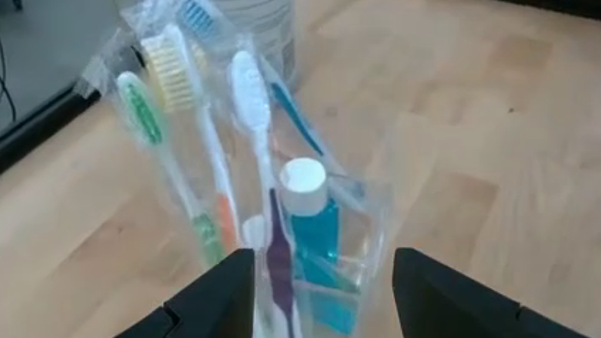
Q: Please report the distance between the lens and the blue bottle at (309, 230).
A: 9.1 inches.
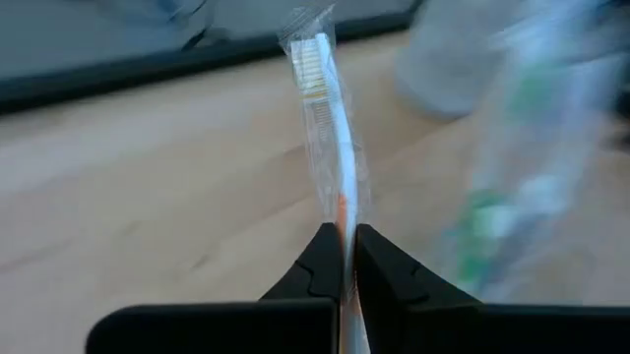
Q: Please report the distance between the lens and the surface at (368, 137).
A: 11.9 inches.
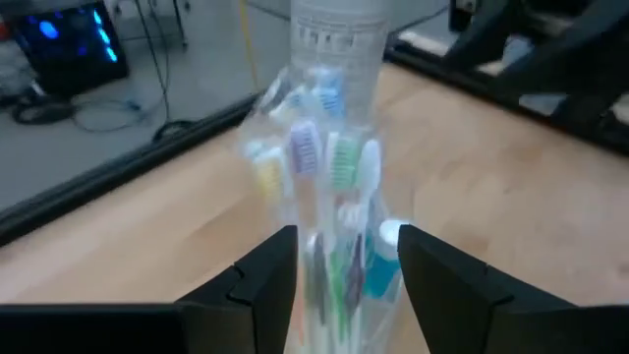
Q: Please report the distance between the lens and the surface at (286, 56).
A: 95.1 inches.
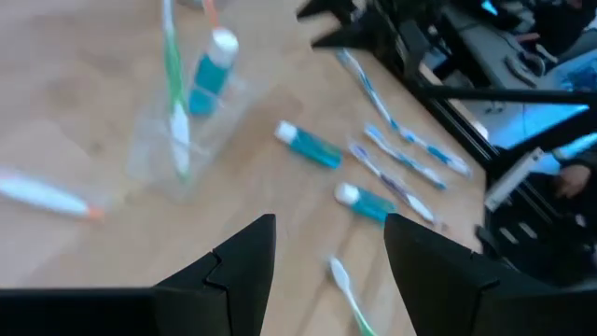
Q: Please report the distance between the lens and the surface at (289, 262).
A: 11.9 inches.
